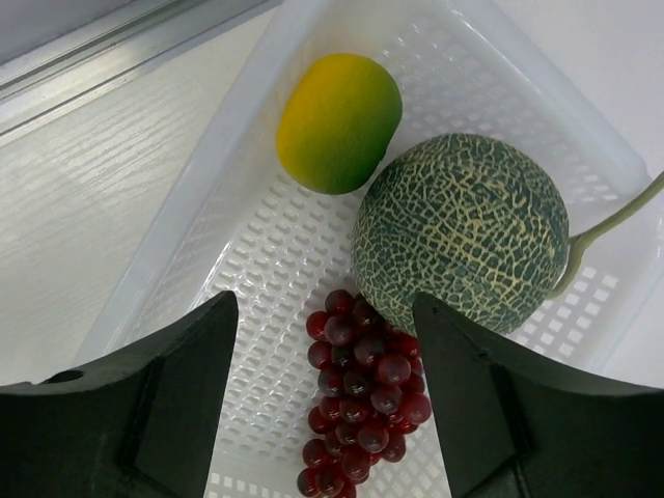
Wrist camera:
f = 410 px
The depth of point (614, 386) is 0.066 metres.
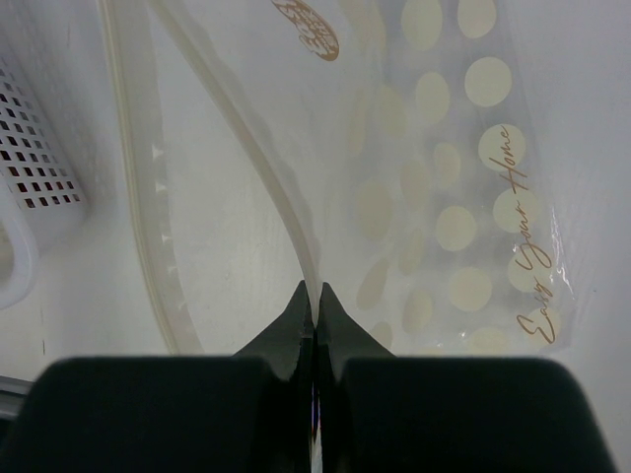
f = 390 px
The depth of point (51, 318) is 0.354 metres.
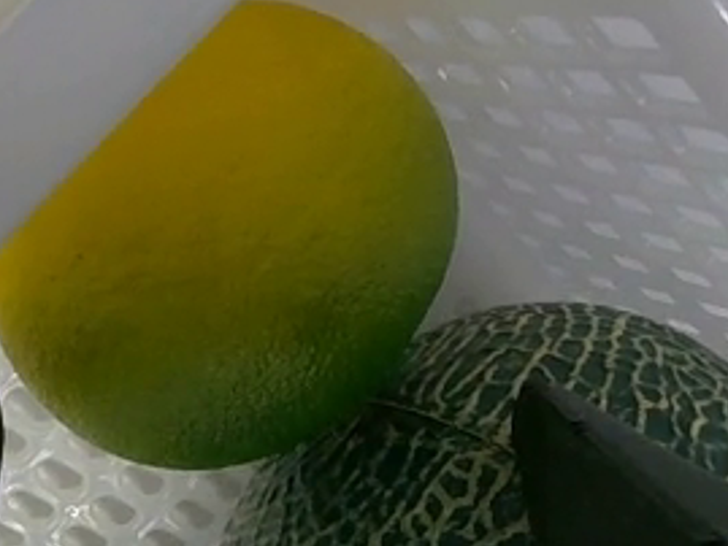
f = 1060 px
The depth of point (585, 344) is 0.174 metres.
